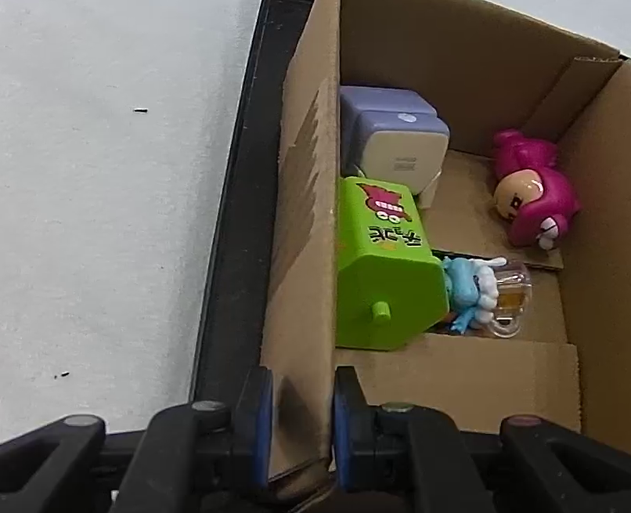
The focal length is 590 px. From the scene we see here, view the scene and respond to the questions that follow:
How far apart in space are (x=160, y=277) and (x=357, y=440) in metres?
0.16

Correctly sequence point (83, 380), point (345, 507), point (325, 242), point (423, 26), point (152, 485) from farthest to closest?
1. point (423, 26)
2. point (83, 380)
3. point (345, 507)
4. point (325, 242)
5. point (152, 485)

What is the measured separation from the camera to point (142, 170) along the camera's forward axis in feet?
0.88

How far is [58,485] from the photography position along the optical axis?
0.07 metres

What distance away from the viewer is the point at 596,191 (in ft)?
0.86

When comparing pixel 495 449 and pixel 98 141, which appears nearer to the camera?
pixel 495 449

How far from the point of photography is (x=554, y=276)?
28.5cm

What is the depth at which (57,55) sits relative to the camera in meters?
0.29

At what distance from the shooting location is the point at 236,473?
0.319 feet

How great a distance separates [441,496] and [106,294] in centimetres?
19.1

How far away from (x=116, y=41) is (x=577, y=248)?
27.7 centimetres

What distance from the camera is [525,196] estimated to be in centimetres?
26.8

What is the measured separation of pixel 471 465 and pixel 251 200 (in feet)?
0.66

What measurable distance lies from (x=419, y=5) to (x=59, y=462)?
22.7 centimetres

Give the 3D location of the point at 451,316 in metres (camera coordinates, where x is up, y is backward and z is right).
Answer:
(-0.025, -0.243, 0.058)

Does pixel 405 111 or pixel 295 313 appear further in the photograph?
pixel 405 111

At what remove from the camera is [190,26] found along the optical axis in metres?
0.33

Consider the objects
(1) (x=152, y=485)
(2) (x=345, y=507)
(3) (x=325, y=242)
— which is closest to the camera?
(1) (x=152, y=485)

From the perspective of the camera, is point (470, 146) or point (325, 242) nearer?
point (325, 242)

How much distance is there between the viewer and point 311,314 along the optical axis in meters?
0.15

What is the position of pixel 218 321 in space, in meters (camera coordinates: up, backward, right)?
(-0.026, -0.232, -0.039)

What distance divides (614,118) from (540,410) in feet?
0.47

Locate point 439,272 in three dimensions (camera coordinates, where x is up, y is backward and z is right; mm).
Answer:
(-6, -207, 44)
